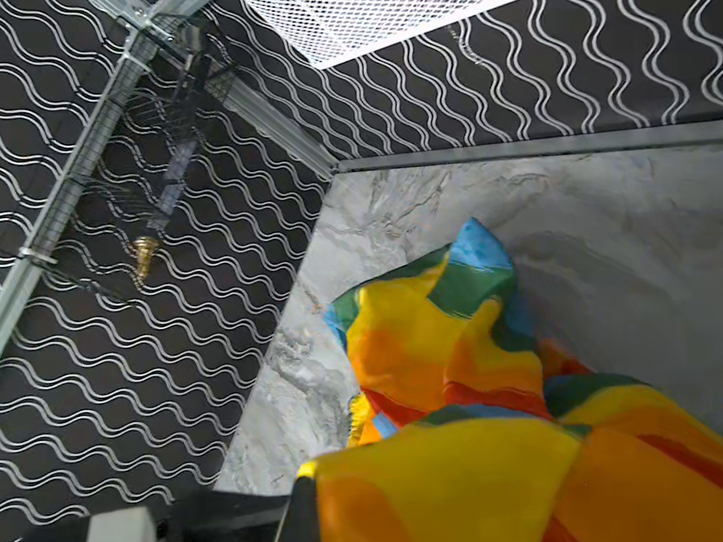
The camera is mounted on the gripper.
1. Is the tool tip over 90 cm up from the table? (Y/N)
N
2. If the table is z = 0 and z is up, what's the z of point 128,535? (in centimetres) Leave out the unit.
39.1
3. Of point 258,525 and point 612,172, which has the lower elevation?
point 612,172
